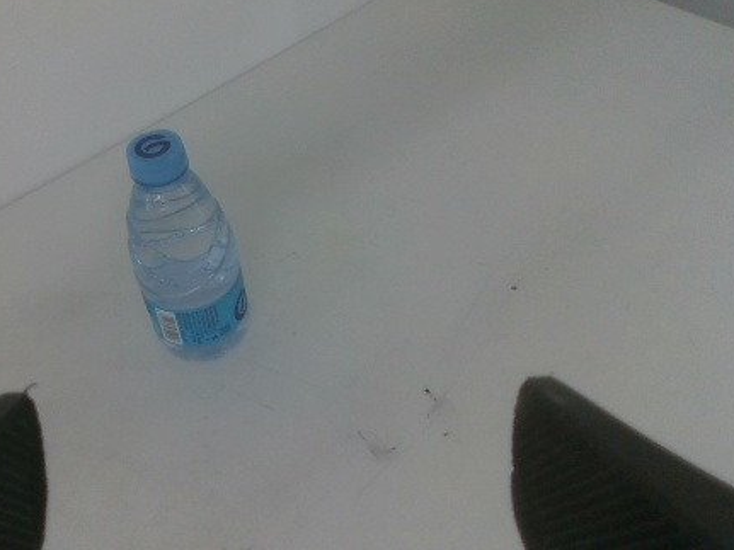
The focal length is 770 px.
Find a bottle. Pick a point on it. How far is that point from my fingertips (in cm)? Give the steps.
Where the fingertips would meet: pixel (286, 432), depth: about 11.9 cm
Bottle: pixel (183, 252), depth: about 43.7 cm
Forward = object depth - fingertip depth = 43.7 - 11.9 = 31.8 cm
Right of the fingertips: about -4.9 cm
Down from the fingertips: about -2.5 cm
Distance = sqrt(forward^2 + right^2 + down^2) = sqrt(31.8^2 + (-4.9)^2 + (-2.5)^2) = 32.3 cm
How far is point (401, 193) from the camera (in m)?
0.59
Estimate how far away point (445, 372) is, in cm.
48.2
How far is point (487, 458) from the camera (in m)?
0.44
